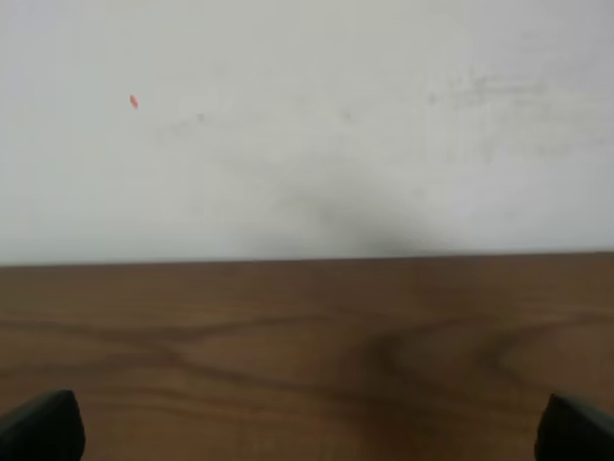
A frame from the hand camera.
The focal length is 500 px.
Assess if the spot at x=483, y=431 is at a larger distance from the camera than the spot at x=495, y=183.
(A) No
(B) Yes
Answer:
(A) No
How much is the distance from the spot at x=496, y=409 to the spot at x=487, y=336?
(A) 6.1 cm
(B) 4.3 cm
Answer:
(A) 6.1 cm
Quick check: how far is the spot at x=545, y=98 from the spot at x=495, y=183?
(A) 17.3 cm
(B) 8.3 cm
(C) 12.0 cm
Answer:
(B) 8.3 cm
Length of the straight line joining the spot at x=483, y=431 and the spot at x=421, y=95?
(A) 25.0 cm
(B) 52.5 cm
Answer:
(A) 25.0 cm
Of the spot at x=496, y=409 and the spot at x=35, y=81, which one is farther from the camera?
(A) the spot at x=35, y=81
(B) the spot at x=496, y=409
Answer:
(A) the spot at x=35, y=81
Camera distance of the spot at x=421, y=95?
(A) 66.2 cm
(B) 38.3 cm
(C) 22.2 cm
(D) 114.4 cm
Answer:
(B) 38.3 cm
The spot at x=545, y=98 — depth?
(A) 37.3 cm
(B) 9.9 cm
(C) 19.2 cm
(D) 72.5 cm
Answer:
(A) 37.3 cm
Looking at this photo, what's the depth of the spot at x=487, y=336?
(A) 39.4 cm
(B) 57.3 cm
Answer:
(A) 39.4 cm
